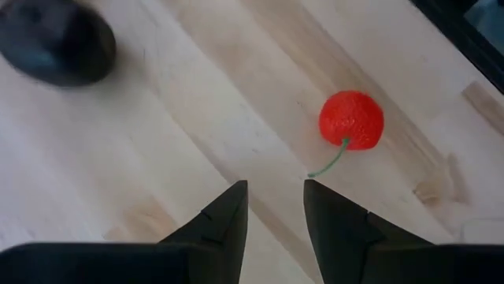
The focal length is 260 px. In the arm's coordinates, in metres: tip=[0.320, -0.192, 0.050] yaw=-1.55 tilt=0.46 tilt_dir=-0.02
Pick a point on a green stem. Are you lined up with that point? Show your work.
Green stem: pixel (323, 170)
Going straight down, the gripper lands at: (268, 183)
Error right in the picture ≈ 0.037 m
Error up in the picture ≈ 0.008 m
Picture right, in the arm's axes = (cos(yaw), sin(yaw)) = (cos(-1.55), sin(-1.55)) = (0.021, -1.000)
Picture up, in the arm's axes = (-sin(yaw), cos(yaw)) = (1.000, 0.021)
Move = error right * picture right + error up * picture up = 0.037 * (0.021, -1.000) + 0.008 * (1.000, 0.021) = (0.009, -0.037) m
Target = tip + move = (0.320, -0.192) + (0.009, -0.037) = (0.329, -0.229) m
Length of the move = sqrt(0.009^2 + (-0.037)^2) = 0.038 m
Lined up (within 0.02 m)? 0.038 >= 0.02, so no
